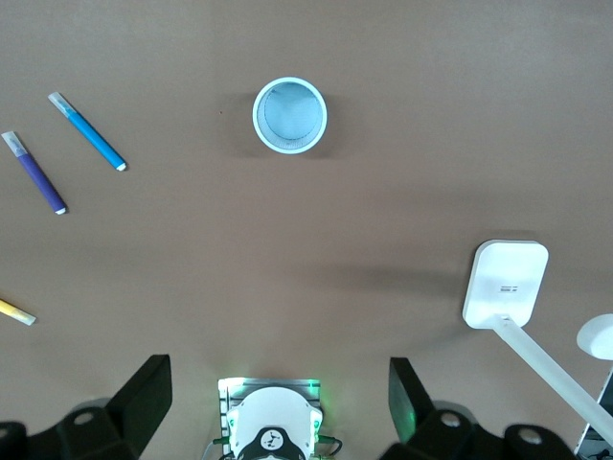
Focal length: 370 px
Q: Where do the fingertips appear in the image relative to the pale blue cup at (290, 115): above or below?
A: Below.
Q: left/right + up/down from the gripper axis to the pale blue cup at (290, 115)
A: 1.2 cm to the left, 18.3 cm up.
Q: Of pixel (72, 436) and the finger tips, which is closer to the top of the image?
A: The finger tips.
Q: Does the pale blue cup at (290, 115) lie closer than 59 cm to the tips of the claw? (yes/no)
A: Yes.
